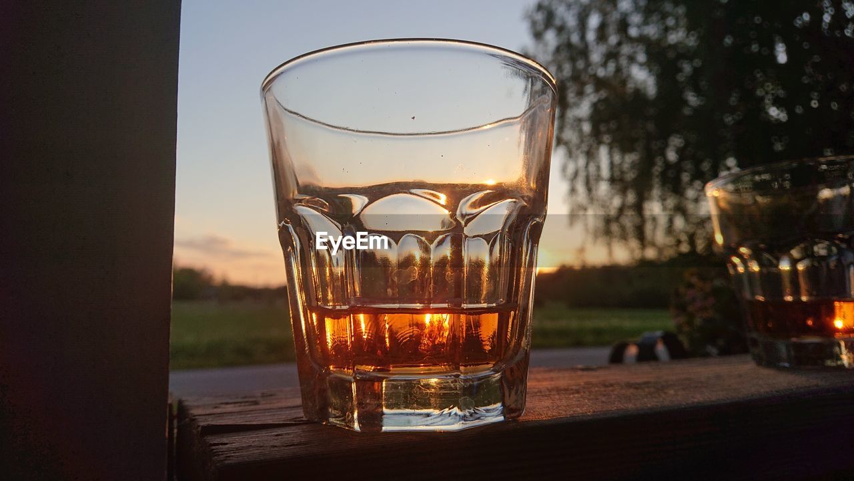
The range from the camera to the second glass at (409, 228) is 21.6 cm.
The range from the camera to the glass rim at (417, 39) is 21.0 cm.
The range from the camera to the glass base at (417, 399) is 20.7 cm.
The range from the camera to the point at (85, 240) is 19.8 cm.
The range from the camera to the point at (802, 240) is 30.4 cm.
